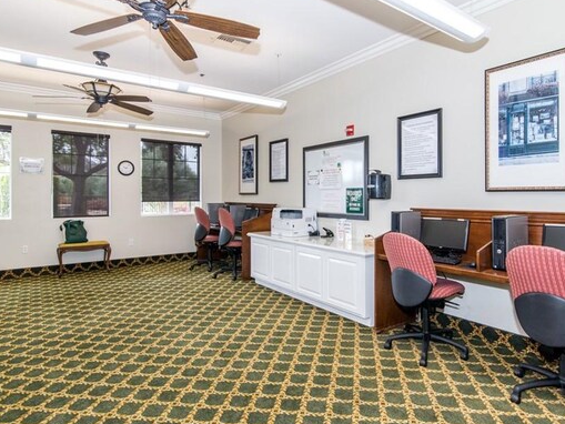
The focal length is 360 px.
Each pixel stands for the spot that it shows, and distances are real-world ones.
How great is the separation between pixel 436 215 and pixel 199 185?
532 centimetres

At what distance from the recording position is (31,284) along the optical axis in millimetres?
5453

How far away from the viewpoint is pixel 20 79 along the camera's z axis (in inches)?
221

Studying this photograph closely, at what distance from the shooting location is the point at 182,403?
2.31m

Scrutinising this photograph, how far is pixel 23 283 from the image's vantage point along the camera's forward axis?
5525mm

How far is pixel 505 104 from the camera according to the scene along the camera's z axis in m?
3.08

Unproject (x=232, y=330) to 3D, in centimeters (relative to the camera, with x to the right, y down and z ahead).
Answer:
(-49, 116, 355)

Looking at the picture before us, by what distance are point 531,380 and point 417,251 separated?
1.17 meters

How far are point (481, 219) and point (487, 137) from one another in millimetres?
756

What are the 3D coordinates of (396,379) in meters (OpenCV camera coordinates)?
(0.83, 1.20, 2.57)

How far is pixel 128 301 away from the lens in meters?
4.56

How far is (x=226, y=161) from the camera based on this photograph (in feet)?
25.3

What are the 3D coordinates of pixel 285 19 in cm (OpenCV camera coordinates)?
(4, -200, 368)

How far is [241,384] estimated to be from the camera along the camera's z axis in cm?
252

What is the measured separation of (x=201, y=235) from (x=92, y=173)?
2.32 meters

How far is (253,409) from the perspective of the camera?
2.24 metres

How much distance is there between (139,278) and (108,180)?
2057mm

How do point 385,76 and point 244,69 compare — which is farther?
point 244,69

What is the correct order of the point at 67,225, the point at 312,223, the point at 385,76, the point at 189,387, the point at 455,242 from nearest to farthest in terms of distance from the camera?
the point at 189,387, the point at 455,242, the point at 385,76, the point at 312,223, the point at 67,225

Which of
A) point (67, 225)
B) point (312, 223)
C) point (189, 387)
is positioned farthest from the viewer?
point (67, 225)

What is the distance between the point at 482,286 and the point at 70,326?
13.4ft

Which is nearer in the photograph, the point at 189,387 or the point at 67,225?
the point at 189,387
